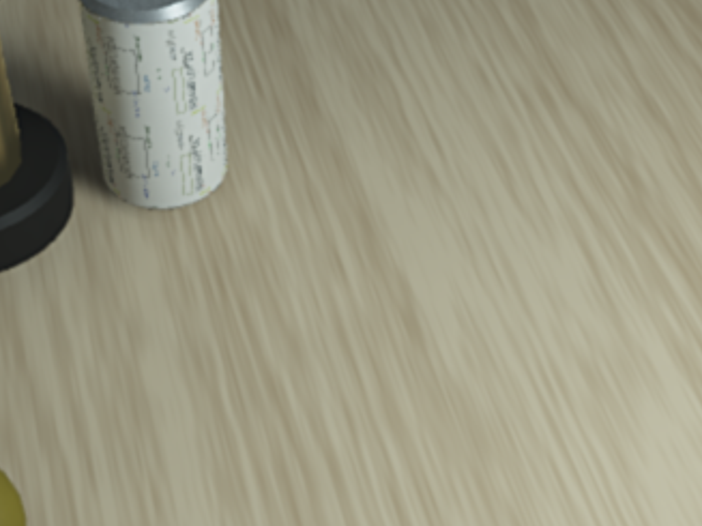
[request] How far is the spot at pixel (46, 63) beyond the spot at pixel (127, 149) as seen from the camera?
[reply] 120 millimeters
[request] How far is the spot at pixel (78, 71) beyond the spot at pixel (86, 37) as seen from the camera?
[reply] 143 millimeters
[request] The can near (155, 71) — depth?
[reply] 715 millimeters
[request] How far away from the viewer does the spot at pixel (400, 305) sit?
[reply] 732 millimeters
